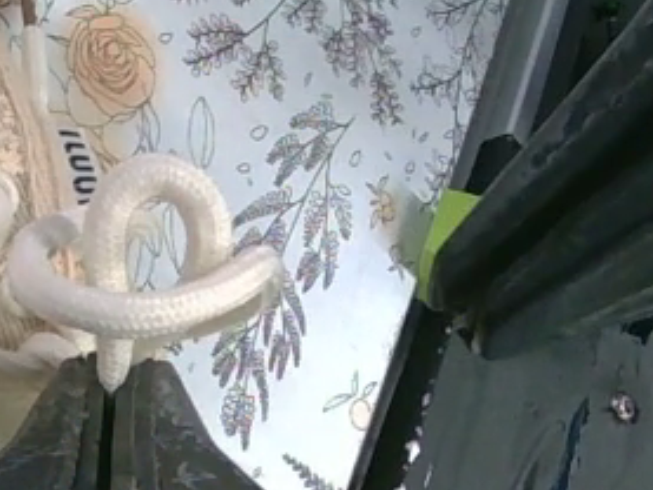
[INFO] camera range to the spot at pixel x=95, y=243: 12.1 cm
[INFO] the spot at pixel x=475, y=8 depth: 37.2 cm
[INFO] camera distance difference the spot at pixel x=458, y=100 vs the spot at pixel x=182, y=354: 10.6 cm
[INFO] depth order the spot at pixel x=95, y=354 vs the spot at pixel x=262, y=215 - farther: the spot at pixel x=262, y=215
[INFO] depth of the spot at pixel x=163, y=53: 26.6 cm
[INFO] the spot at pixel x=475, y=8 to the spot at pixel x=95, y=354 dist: 26.8 cm
